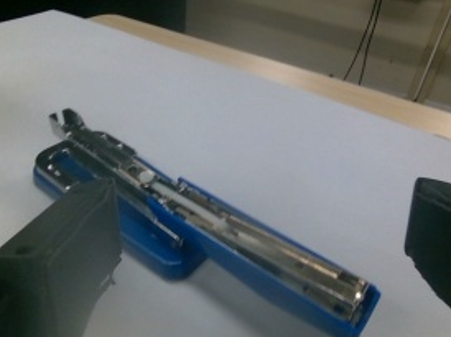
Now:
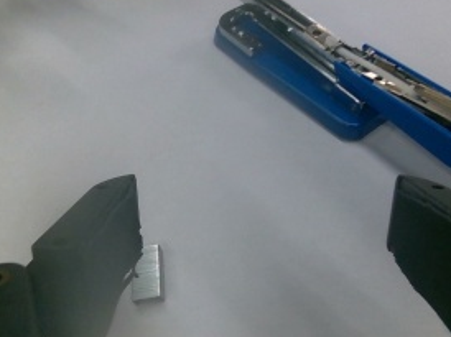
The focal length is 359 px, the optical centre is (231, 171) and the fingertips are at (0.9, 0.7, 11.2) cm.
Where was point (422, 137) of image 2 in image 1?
[238, 273]
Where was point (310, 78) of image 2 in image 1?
[130, 216]
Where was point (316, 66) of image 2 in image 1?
[134, 204]
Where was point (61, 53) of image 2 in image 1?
out of view
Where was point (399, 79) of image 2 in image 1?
[210, 213]
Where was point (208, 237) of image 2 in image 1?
out of view
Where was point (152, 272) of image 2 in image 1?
out of view
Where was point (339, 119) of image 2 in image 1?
[161, 258]
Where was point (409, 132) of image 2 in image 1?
[227, 268]
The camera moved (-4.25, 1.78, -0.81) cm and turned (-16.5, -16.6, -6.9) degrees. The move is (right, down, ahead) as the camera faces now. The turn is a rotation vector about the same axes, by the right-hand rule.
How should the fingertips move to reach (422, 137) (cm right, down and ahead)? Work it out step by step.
Match in image 1: (238, 273)
Lens distortion: small
Without the rotation = (238, 273) rotated by (16.5, 16.6, 6.9) degrees = (337, 175)
Parallax in x = 337 - 422 = -85 px
Pixels from centre = 337 - 231 = 106 px
Depth = (focal length · move right - pixels from centre · move ahead) / parallax = (359 · (-4.25) - 106 · (-0.81)) / (-85) = (-1525.75 - (-85.86)) / (-85) = -1439.89 / (-85) = 16.9 cm
Right of the camera = (x - centre x) · depth / focal length = (422 - 231) · 16.9 / 359 = 9.0 cm
Down from the camera = (y - centre y) · depth / focal length = (137 - 171) · 16.9 / 359 = -1.6 cm
Offset = (right, down, depth) - fingertips = (9.0, -1.6, 16.9) - (0.9, 0.7, 11.2) = (8.1, -2.3, 5.7) cm
Between the fingers? no
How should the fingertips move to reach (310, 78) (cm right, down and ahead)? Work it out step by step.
Match in image 1: (130, 216)
Lens distortion: small
Without the rotation = (130, 216) rotated by (16.5, 16.6, 6.9) degrees = (238, 106)
Parallax in x = 238 - 310 = -72 px
Pixels from centre = 238 - 231 = 7 px
Depth = (focal length · move right - pixels from centre · move ahead) / parallax = (359 · (-4.25) - 7 · (-0.81)) / (-72) = (-1525.75 - (-5.67)) / (-72) = -1520.08 / (-72) = 21.1 cm
Right of the camera = (x - centre x) · depth / focal length = (310 - 231) · 21.1 / 359 = 4.6 cm
Down from the camera = (y - centre y) · depth / focal length = (78 - 171) · 21.1 / 359 = -5.5 cm
Offset = (right, down, depth) - fingertips = (4.6, -5.5, 21.1) - (0.9, 0.7, 11.2) = (3.7, -6.2, 9.9) cm
Between the fingers? no
